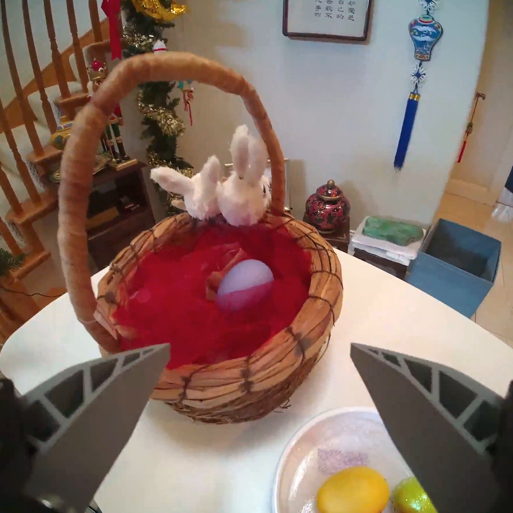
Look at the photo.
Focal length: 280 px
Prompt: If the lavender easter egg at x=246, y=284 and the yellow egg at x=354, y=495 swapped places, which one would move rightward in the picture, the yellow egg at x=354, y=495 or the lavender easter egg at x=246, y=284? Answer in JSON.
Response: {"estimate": "the lavender easter egg"}

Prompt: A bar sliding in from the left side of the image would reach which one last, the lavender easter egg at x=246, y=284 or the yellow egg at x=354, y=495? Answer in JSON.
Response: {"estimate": "the yellow egg"}

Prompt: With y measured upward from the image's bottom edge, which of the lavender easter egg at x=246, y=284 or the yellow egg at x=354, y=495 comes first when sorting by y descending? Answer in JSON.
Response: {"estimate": "the lavender easter egg"}

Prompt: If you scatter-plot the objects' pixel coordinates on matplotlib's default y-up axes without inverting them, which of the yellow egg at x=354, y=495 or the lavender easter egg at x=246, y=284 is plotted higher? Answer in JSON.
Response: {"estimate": "the yellow egg"}

